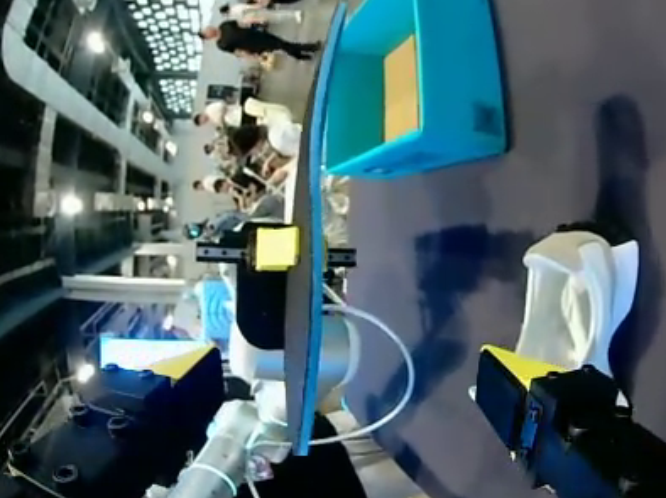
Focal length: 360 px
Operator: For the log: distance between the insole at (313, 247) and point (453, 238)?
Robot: I get 0.42 m.
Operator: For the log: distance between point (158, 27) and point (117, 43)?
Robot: I get 1.00 m.
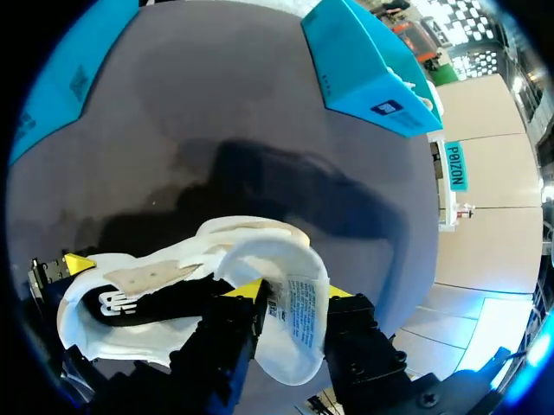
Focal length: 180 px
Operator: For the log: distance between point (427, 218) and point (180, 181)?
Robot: I get 0.72 m.
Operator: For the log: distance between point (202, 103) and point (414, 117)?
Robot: I get 0.42 m.
